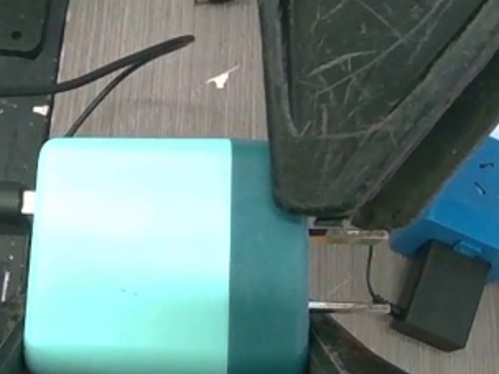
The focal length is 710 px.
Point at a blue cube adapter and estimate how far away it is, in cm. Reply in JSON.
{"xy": [170, 254], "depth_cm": 11.3}
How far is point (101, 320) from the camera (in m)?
0.111
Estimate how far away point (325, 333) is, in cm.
11.6
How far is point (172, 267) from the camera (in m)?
0.112
